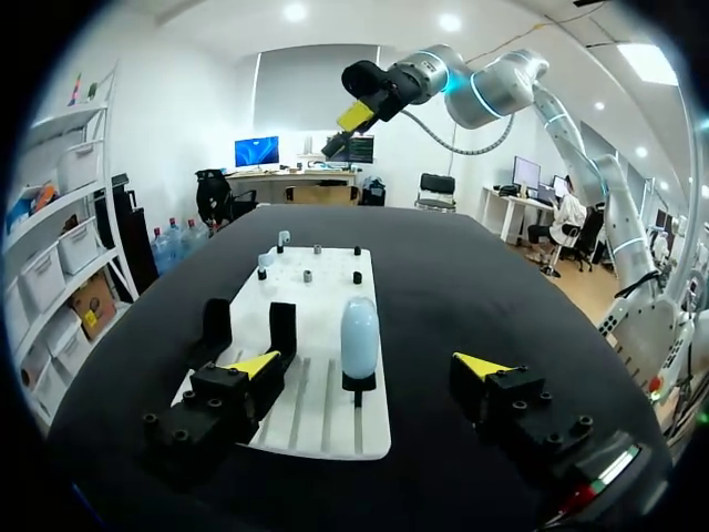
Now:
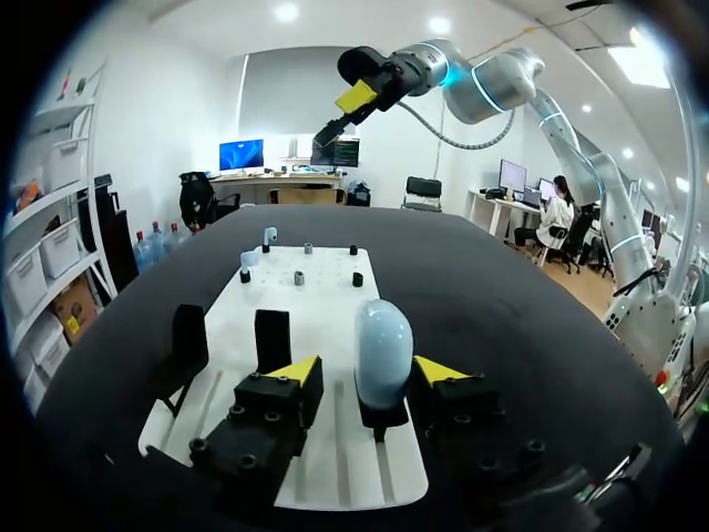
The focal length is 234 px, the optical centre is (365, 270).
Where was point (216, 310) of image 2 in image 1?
[238, 303]
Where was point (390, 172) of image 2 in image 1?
[404, 168]
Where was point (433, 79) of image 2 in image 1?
[433, 88]
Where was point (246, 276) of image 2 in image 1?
[263, 274]
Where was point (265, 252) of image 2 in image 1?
[279, 252]
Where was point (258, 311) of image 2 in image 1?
[272, 304]
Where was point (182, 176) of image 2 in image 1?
[198, 174]
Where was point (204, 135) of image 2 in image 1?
[218, 133]
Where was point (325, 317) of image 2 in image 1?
[327, 309]
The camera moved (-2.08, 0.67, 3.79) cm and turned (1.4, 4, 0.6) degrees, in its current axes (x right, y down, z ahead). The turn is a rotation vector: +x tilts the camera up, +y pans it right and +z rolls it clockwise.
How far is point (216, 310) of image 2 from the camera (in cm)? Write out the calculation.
Match in image 1: (238, 303)
Lens distortion: too large to triangulate
Depth by eye ≈ 17.7 cm
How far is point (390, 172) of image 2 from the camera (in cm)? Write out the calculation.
Match in image 1: (404, 168)
Lens distortion: too large to triangulate
Depth by eye ≈ 258.3 cm
